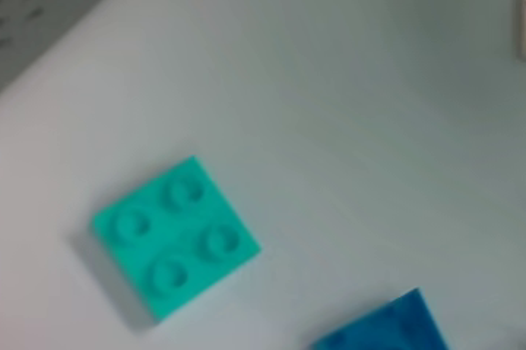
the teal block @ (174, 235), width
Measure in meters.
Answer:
I'd put it at 0.031 meters.
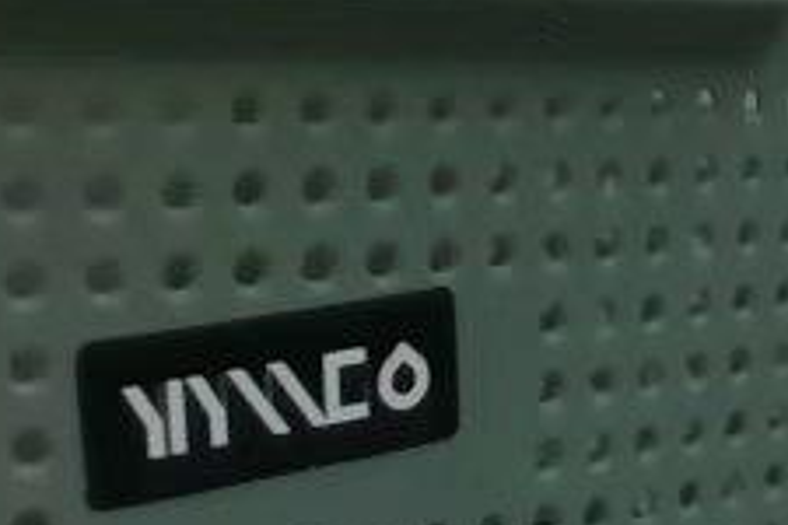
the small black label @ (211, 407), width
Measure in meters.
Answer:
I'd put it at 0.021 meters.
